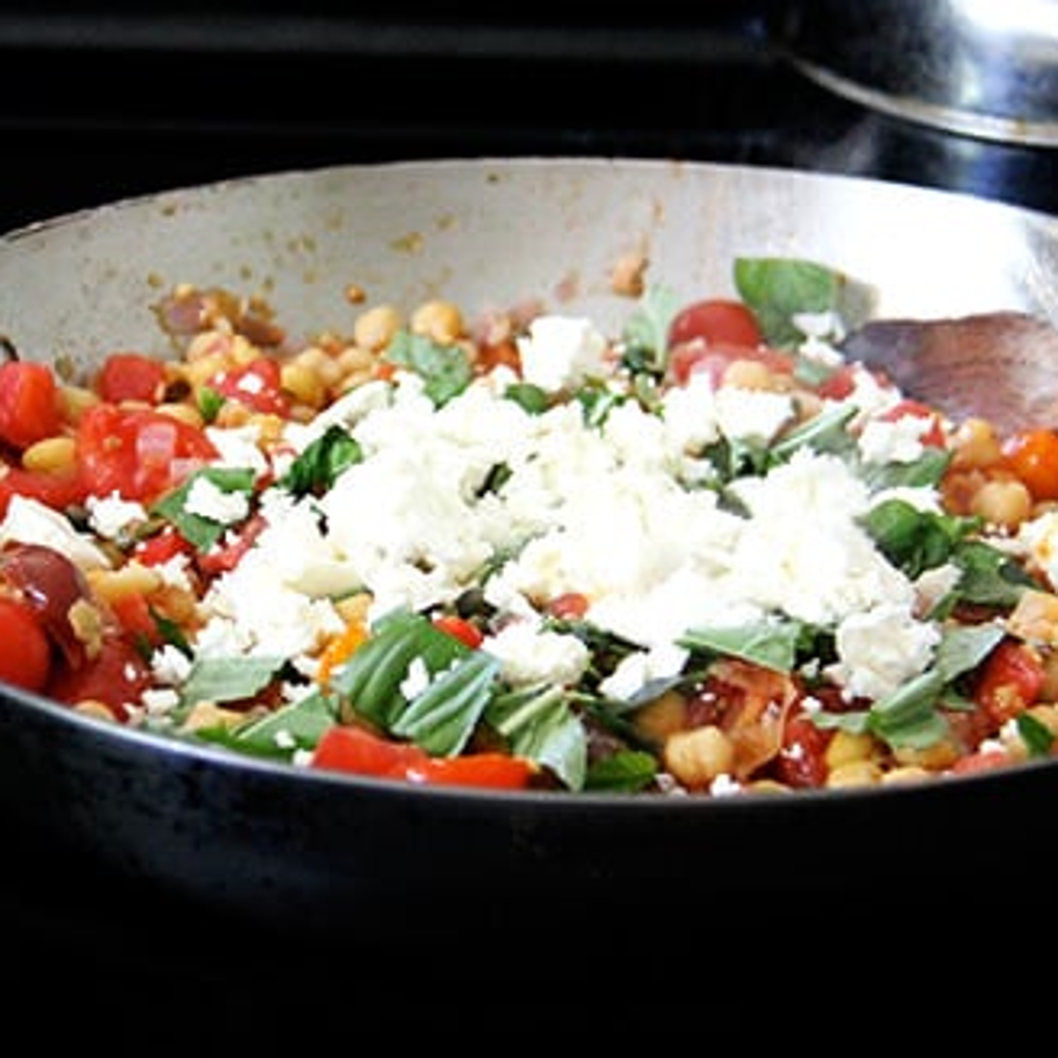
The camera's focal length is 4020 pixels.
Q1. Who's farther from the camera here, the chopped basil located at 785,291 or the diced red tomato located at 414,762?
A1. I think the chopped basil.

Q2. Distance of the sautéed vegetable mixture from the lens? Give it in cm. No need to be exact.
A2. Roughly 77 centimeters.

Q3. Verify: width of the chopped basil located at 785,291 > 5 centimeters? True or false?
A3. False

